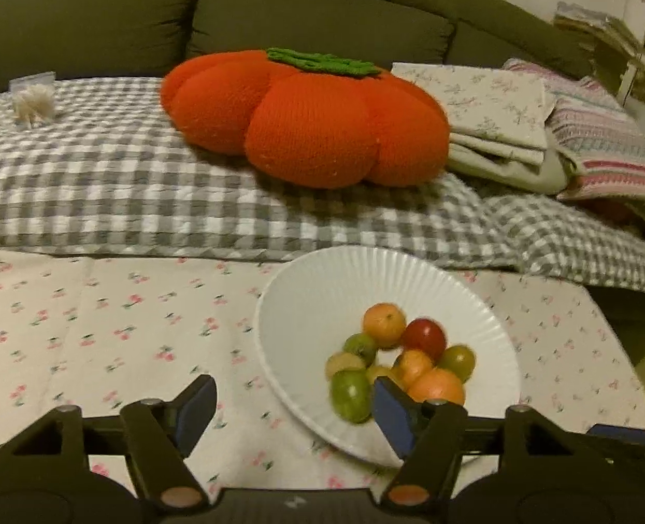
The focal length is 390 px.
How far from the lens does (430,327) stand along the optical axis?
11.39 inches

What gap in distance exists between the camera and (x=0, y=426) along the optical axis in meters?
0.177

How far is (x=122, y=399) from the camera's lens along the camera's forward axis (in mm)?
227

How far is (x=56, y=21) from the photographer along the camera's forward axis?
57.6 centimetres

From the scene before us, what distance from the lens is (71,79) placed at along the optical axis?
636 mm

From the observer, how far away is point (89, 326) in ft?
0.875

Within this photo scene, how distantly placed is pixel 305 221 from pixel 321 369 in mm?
162

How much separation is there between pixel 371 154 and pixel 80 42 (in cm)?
71.5

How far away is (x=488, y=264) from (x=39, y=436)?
1.426ft

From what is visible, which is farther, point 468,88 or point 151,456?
point 468,88

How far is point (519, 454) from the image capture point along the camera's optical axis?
0.218 feet

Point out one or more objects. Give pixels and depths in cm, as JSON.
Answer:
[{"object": "white plate", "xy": [300, 302], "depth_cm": 30.0}, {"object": "red tomato", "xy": [424, 336], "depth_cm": 28.6}, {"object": "oval green fruit", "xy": [350, 394], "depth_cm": 22.4}, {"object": "table", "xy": [67, 317], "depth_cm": 26.6}]

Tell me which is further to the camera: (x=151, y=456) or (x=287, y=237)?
(x=287, y=237)

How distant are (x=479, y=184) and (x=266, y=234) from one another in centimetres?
44.2

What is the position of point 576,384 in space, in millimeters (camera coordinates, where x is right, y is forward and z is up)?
(269, 326, -120)

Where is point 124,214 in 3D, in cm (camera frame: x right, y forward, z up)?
(-18.5, 32.8, 4.7)

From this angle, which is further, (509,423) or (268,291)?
(268,291)

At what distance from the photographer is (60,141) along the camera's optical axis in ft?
1.186
